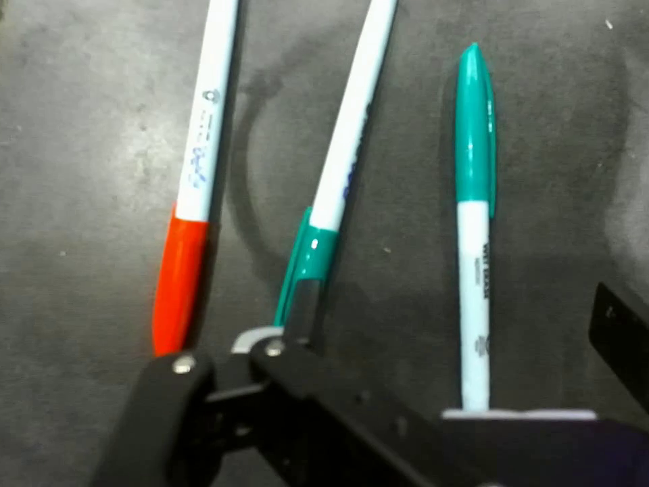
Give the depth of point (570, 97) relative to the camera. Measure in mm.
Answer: In camera coordinates, point (570, 97) has a depth of 169mm.
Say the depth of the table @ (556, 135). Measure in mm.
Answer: The z-distance from the camera to the table @ (556, 135) is 169mm.
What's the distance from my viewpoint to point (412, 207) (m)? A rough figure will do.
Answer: Point (412, 207) sits 0.17m from the camera.
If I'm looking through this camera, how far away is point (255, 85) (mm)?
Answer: Point (255, 85) lies at roughly 179mm from the camera.
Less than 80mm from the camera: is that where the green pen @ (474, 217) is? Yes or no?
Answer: no
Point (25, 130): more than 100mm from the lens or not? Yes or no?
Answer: yes
